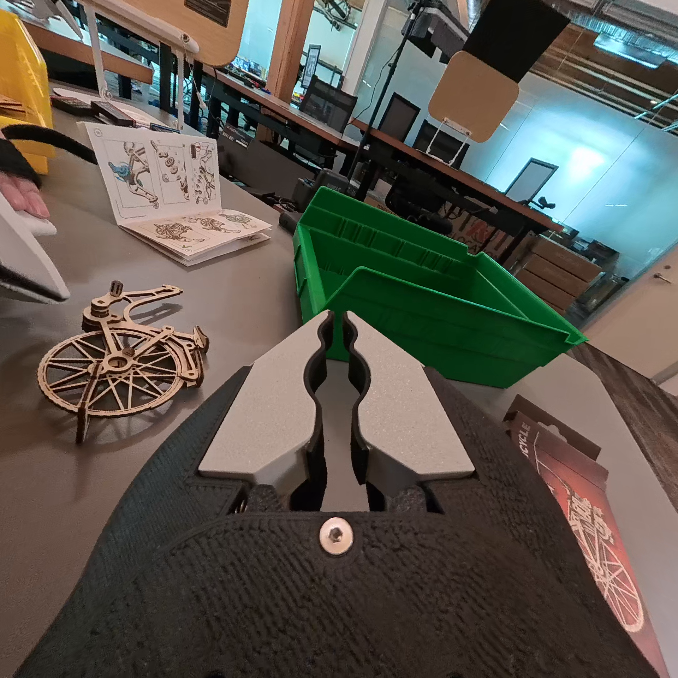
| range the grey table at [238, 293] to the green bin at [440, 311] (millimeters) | 199 |
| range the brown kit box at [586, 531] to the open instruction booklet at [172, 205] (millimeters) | 515 |
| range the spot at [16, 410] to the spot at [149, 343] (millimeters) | 68 |
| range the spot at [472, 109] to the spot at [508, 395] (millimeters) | 1524 |
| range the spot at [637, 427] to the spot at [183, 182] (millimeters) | 3150 |
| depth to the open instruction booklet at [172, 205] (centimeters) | 34.9 |
